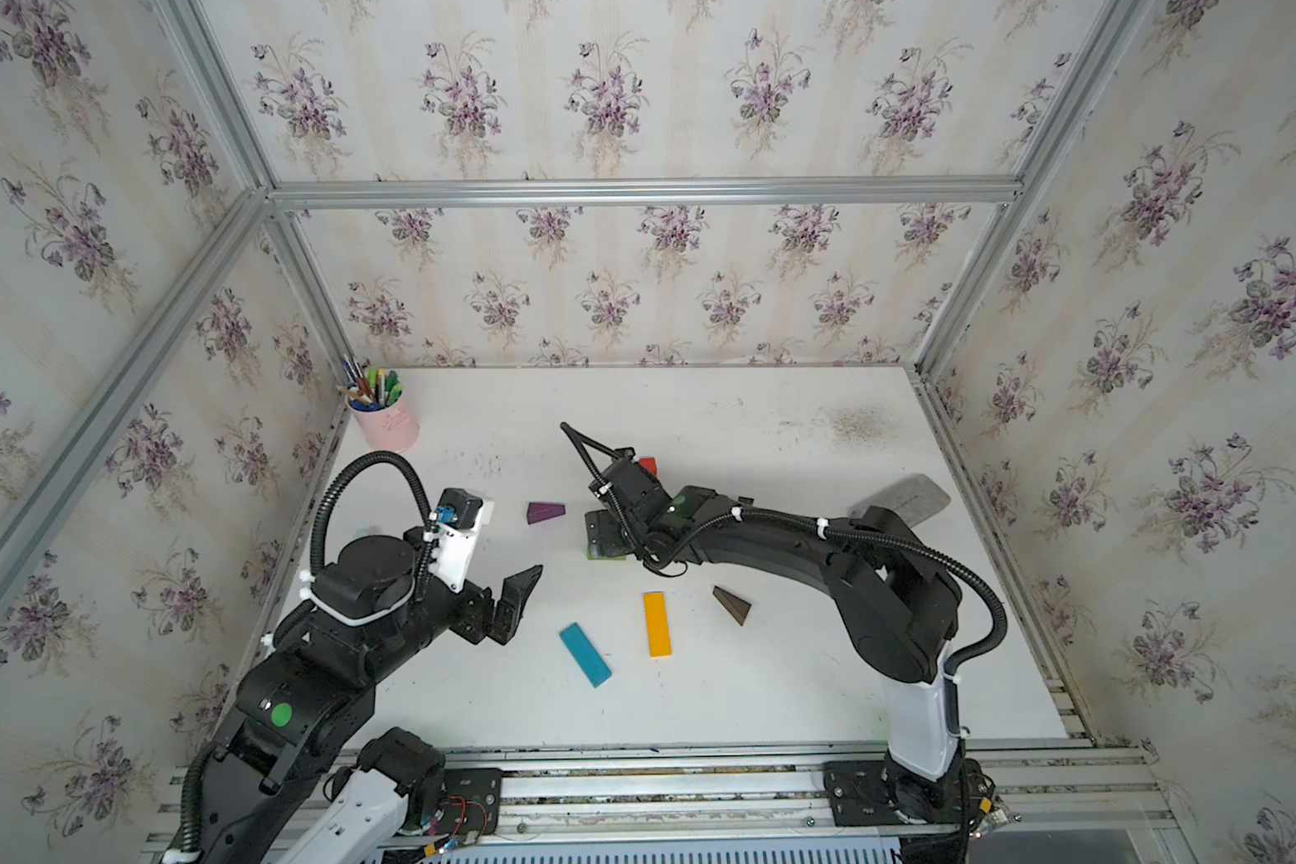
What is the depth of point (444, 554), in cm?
56.3
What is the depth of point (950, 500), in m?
1.000
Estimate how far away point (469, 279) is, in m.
1.110
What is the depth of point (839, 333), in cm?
122.5
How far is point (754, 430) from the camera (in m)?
1.127
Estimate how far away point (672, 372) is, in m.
1.244
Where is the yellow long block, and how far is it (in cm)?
(653, 603), 90.7 cm
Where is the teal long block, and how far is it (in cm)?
(573, 635), 87.1 cm
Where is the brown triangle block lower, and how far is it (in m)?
(739, 609), 0.882 m
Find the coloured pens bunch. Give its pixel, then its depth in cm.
(366, 389), 104.1 cm
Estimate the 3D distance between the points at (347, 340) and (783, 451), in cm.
86.2
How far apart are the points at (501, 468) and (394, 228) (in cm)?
44.6
